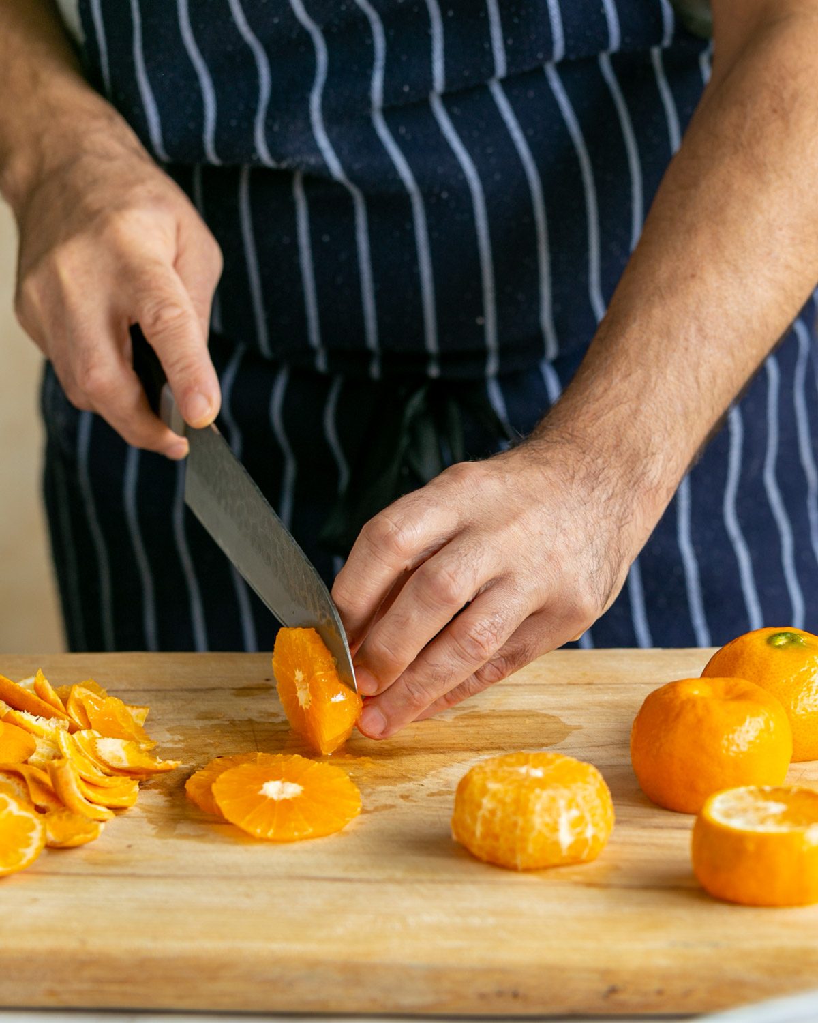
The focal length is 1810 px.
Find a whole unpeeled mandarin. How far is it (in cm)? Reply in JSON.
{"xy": [709, 740], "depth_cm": 68.9}
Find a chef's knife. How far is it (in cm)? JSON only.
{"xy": [245, 521], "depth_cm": 81.4}
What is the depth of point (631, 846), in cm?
68.5
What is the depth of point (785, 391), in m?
0.983
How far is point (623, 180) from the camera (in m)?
0.933
